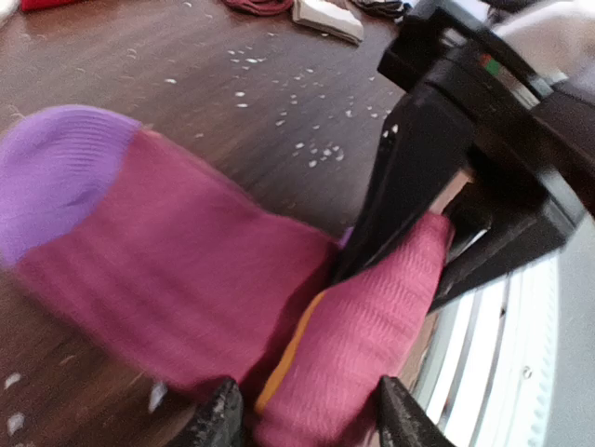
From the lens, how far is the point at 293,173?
6.51 inches

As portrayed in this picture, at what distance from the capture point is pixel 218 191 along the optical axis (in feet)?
0.433

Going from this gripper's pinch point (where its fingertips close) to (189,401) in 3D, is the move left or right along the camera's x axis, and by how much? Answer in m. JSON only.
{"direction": "left", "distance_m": 0.043}

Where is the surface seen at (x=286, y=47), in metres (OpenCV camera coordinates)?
(-0.015, -0.151, 0.227)

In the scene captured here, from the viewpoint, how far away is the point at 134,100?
0.147m

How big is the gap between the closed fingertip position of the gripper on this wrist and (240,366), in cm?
2.5

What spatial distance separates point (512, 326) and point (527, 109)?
6.59 inches

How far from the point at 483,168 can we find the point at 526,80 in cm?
3.6

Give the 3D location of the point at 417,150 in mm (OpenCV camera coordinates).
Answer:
(32, -23, 84)

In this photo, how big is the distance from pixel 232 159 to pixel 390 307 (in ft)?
0.351

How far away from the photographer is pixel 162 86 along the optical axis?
0.523 feet

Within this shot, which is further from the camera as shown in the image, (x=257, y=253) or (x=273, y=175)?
(x=273, y=175)

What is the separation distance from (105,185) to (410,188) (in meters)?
0.117

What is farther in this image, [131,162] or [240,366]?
[131,162]

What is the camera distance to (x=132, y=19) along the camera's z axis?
0.179 meters

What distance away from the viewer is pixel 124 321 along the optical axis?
0.307ft

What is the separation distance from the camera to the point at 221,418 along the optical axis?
69mm

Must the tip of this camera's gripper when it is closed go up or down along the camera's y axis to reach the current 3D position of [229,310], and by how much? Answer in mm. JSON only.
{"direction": "up", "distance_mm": 24}

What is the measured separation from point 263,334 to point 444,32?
121mm

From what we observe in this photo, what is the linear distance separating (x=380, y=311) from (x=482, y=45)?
3.51 inches

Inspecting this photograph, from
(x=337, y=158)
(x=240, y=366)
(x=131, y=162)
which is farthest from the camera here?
(x=337, y=158)

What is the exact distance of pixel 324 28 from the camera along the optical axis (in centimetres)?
26.4

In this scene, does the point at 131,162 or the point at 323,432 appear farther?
the point at 131,162

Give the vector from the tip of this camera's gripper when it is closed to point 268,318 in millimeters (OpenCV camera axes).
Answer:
(-15, -21, 18)

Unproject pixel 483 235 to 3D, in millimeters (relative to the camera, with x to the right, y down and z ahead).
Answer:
(64, 1, 100)

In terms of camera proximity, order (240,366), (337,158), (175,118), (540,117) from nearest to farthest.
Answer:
1. (540,117)
2. (240,366)
3. (175,118)
4. (337,158)

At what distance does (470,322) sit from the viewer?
0.170m
